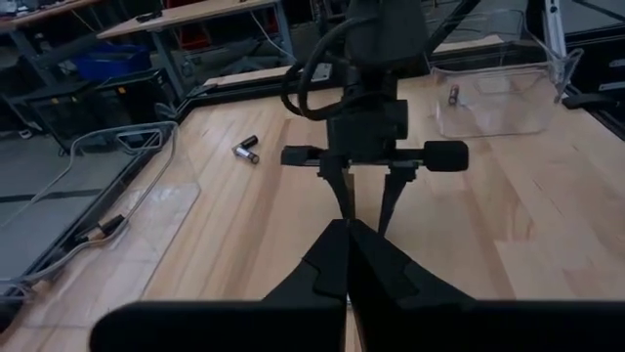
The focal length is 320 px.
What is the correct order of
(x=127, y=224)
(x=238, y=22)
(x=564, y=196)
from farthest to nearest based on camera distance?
1. (x=238, y=22)
2. (x=127, y=224)
3. (x=564, y=196)

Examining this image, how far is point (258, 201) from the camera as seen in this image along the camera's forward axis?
439 millimetres

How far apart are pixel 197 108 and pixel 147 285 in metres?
0.49

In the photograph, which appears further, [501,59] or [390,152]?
[501,59]

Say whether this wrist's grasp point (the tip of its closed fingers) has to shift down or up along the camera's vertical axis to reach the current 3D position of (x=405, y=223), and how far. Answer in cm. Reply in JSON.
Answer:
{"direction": "down", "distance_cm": 3.2}

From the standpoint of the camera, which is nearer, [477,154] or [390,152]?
[390,152]

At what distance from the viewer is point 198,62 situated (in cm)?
348.0

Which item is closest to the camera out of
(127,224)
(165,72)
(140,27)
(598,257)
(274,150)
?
(598,257)

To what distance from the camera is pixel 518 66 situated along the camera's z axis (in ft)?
1.29

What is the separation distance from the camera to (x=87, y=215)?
0.46m

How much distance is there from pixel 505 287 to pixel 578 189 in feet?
0.55

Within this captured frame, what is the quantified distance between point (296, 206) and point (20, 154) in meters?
3.78

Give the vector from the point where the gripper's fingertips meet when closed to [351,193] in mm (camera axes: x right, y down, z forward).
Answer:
(29, -4, 231)

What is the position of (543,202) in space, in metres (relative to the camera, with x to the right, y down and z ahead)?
(0.253, 0.027, 0.346)

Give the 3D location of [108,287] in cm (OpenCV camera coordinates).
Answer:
(-24.1, 12.7, 36.6)

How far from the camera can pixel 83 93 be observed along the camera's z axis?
2431 millimetres

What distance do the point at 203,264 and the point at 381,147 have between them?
9.63 inches

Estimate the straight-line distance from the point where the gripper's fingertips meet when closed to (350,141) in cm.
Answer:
18.3

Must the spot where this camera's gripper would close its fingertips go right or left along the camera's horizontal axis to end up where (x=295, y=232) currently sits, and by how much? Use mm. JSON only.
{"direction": "left", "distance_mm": 33}

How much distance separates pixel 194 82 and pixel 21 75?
1609 millimetres

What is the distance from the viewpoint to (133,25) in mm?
2868

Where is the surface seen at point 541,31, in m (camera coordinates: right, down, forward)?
(0.413, -0.268, 0.570)

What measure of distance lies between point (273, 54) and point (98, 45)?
6.034 feet

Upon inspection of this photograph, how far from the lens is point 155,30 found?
279.7 cm

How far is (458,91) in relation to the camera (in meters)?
0.43

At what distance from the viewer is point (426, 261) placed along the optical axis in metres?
0.32
